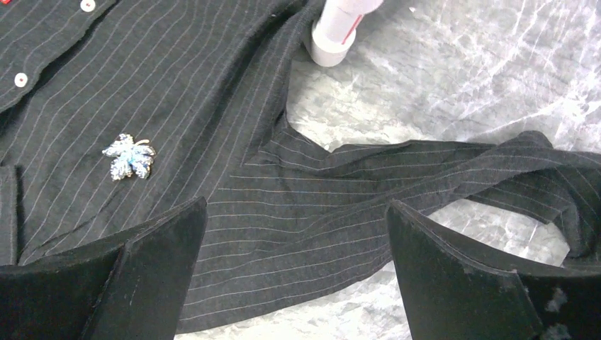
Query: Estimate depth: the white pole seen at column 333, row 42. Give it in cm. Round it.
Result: 22 cm
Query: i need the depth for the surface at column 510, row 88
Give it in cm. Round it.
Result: 29 cm
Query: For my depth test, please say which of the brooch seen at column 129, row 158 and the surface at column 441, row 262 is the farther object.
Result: the brooch seen at column 129, row 158
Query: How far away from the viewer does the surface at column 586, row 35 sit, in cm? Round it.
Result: 30 cm
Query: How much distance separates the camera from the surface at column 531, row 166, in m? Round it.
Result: 0.24 m
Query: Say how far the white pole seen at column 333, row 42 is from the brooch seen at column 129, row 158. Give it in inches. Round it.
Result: 8 in
